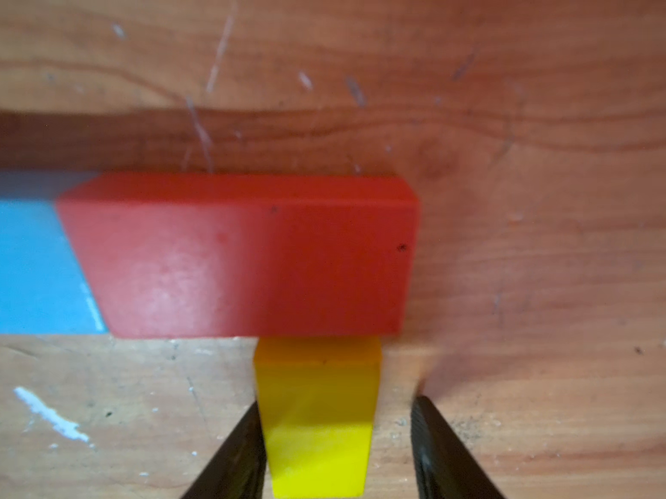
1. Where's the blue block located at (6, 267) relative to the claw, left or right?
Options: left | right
left
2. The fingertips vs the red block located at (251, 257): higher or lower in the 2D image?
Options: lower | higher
lower
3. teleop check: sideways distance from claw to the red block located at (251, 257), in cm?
Left: 1.7 centimeters
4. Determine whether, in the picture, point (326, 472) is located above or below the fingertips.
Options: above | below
below
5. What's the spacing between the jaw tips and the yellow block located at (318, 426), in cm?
2.2 centimeters
